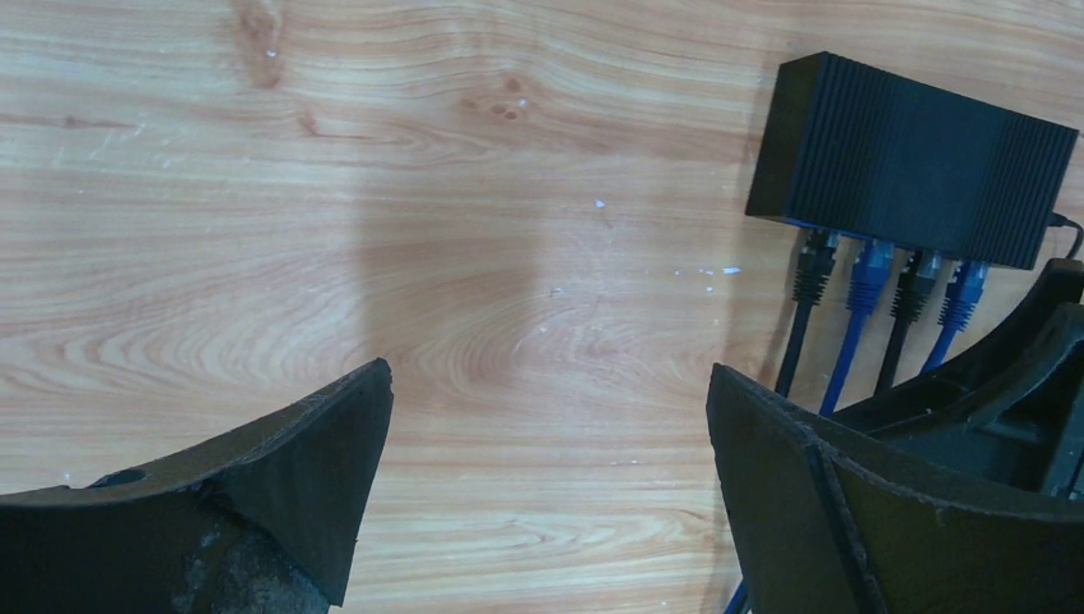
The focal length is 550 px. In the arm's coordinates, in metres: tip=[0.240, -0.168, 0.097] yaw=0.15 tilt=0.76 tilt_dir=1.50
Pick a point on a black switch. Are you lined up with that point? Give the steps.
Black switch: at (914, 159)
Spot straight below the gripper: (503, 321)
Offset right in the picture ≈ 0.170 m
Offset up in the picture ≈ 0.071 m
Picture right, in the arm's axes = (cos(yaw), sin(yaw)) = (cos(0.15), sin(0.15)) = (0.989, 0.149)
Picture up, in the arm's axes = (-sin(yaw), cos(yaw)) = (-0.149, 0.989)
Move = offset right × picture right + offset up × picture up = 0.170 × (0.989, 0.149) + 0.071 × (-0.149, 0.989) = (0.158, 0.096) m
New position = tip + move = (0.240, -0.168) + (0.158, 0.096) = (0.398, -0.072) m
Length of the move = √(0.158² + 0.096²) = 0.185 m
Lined up (within 0.02 m)? 0.185 ≥ 0.02, so no
